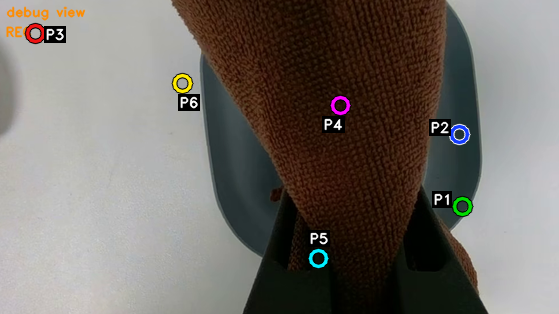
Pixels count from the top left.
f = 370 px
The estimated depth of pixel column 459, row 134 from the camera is 192 millimetres.
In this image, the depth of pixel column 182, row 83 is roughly 188 millimetres.
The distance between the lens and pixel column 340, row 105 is 65 millimetres.
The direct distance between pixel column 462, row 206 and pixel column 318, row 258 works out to 139 millimetres.
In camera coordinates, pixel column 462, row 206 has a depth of 184 millimetres.
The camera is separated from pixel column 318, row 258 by 76 millimetres.
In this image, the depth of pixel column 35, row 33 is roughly 178 millimetres.
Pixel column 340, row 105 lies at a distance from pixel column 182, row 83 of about 138 millimetres.
